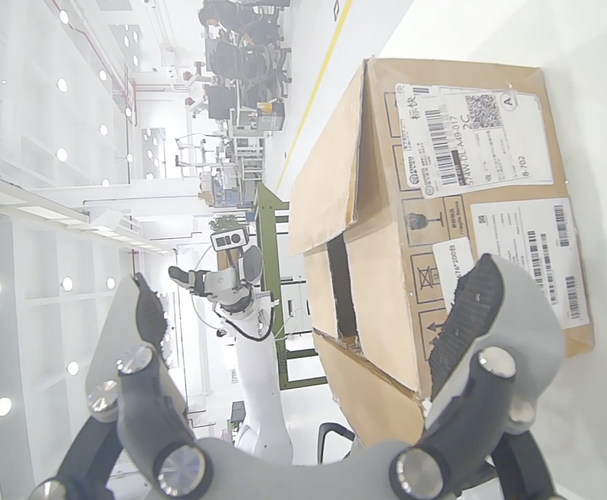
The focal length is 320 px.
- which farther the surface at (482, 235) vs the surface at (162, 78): the surface at (162, 78)
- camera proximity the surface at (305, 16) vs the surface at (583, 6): the surface at (583, 6)
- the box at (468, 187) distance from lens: 22.1 cm
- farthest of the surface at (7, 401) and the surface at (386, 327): the surface at (7, 401)
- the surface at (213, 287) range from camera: 51.8 cm
